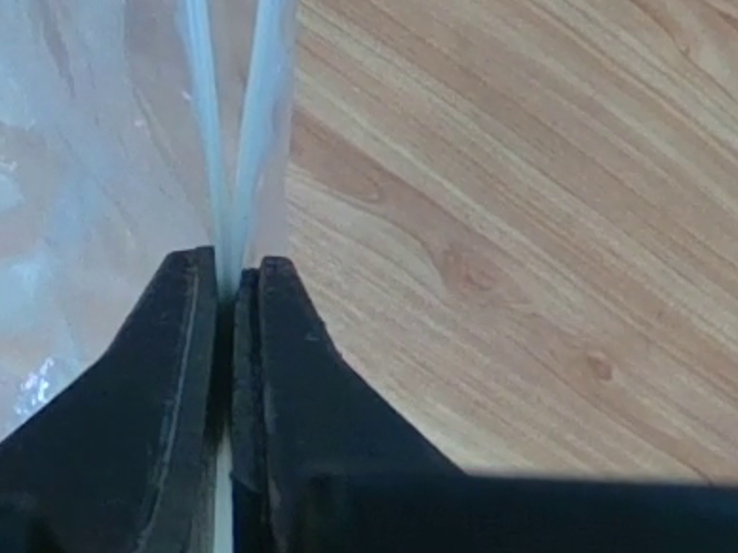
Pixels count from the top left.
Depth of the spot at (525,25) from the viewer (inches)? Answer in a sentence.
From where the picture was taken, the spot at (525,25) is about 13.8 in away.
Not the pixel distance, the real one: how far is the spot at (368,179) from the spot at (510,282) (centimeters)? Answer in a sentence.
From the spot at (368,179) to the spot at (510,282) it is 5.2 cm.
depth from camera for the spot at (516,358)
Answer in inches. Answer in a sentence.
From the viewpoint of this photo, the spot at (516,358) is 14.4 in away.
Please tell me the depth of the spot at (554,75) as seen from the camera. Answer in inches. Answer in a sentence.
The range from the camera to the spot at (554,75) is 14.0 in.
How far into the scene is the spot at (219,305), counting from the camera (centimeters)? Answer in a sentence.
The spot at (219,305) appears at a camera distance of 12.8 cm.
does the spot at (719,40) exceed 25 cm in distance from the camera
Yes.
